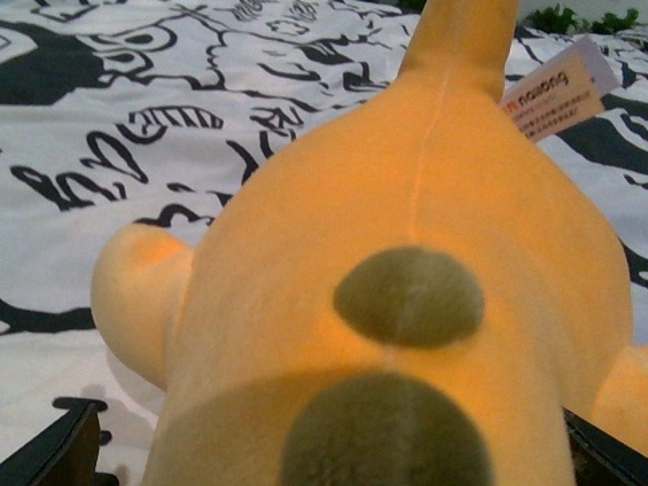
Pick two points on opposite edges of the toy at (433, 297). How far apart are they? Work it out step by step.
True size ≈ 15.5 cm
Opposite edges: (93, 297), (629, 297)
Apparent size = 629 - 93 = 536 px
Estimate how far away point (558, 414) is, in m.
0.085
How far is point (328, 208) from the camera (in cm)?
10.6
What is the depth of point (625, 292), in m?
0.147
